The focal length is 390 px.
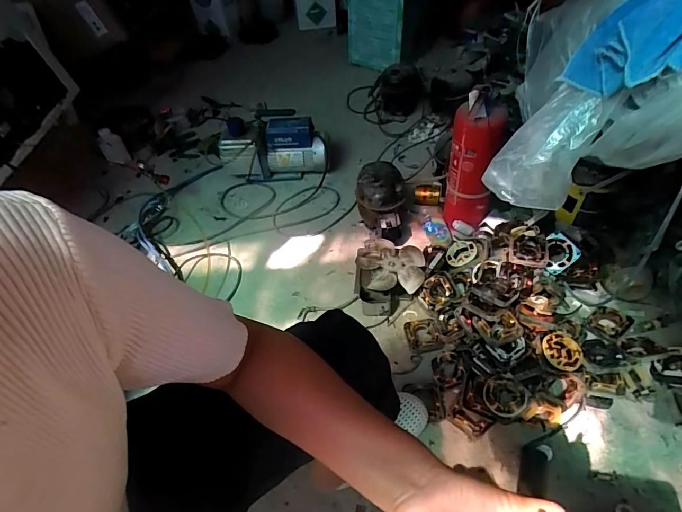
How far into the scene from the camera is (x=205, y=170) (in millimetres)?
1454

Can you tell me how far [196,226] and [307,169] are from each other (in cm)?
43.0

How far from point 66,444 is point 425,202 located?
3.779 feet

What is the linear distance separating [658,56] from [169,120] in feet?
5.478

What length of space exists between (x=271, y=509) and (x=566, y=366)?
0.649 metres

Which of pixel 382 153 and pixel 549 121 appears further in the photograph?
pixel 382 153

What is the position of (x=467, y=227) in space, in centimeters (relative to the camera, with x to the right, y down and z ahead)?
(37.5, -8.6, 115.5)

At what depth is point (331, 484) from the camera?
2.512 feet

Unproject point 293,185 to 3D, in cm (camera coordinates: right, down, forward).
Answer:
(-17.1, -25.1, 139.4)

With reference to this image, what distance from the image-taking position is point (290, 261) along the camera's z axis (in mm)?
1164

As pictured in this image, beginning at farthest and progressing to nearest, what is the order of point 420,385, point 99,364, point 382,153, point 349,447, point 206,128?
point 206,128, point 382,153, point 420,385, point 349,447, point 99,364

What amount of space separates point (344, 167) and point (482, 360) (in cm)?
85.7

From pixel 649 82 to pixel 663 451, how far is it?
70.0 centimetres

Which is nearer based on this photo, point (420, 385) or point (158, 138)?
point (420, 385)

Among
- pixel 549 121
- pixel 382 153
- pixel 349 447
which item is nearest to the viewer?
pixel 349 447

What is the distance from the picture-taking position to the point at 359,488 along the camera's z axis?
0.322 meters

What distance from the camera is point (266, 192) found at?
4.588 feet

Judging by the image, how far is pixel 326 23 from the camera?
2171 millimetres

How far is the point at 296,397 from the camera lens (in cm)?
35.7

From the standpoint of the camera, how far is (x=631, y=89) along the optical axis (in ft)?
1.597

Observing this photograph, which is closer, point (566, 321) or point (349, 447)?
point (349, 447)

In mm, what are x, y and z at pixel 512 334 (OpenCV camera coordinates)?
(360, 165, 817)

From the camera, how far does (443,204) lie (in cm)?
120.1
